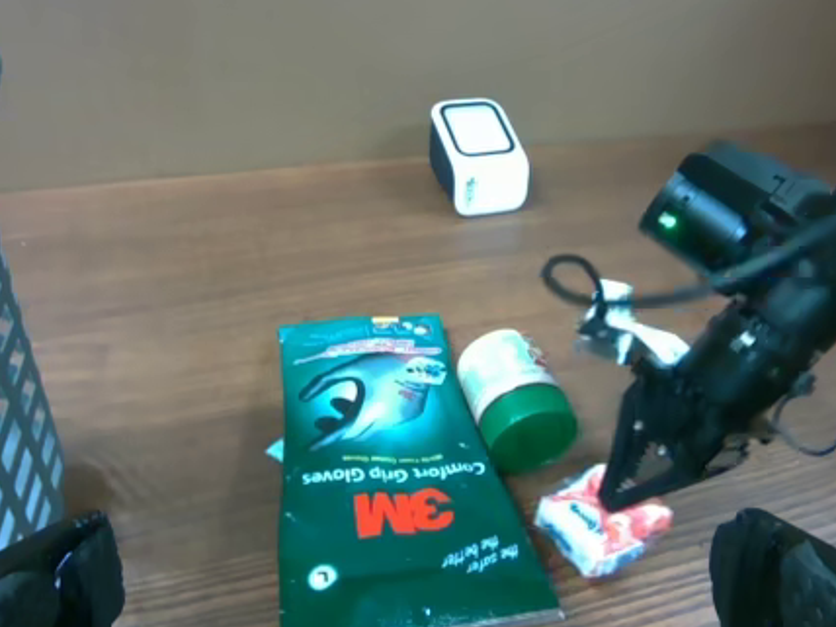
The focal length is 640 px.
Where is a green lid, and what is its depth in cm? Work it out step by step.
Pixel: (530, 420)
Endpoints: (488, 445), (569, 410)
Apparent span = √((569 - 488)² + (445 - 410)²) = 88 px
Real span ≈ 5.8 cm
Distance = focal length × real span / apparent span = 640 × 5.8 / 88 = 42.2 cm
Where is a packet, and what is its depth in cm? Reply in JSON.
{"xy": [409, 559], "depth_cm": 33.9}
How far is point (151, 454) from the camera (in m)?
0.45
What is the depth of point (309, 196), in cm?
72.5
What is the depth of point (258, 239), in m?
0.66
